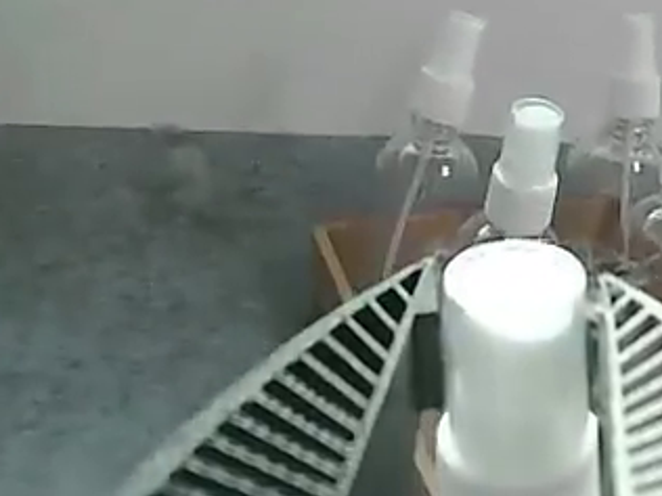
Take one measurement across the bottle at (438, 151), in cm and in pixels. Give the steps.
True span ≈ 3.4 cm
Edge pixels: (383, 146), (471, 154)
Span in pixels = √((471 - 383)² + (154 - 146)²) = 88 px
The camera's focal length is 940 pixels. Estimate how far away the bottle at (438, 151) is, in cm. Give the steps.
Distance = focal length × true span / span in pixels = 940 × 3.4 / 88 = 36.3 cm
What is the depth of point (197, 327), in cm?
38.8
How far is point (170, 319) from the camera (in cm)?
39.1
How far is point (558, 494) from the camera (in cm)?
12.6
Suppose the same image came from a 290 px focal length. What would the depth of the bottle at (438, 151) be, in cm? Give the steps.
Distance = focal length × true span / span in pixels = 290 × 3.4 / 88 = 11.2 cm
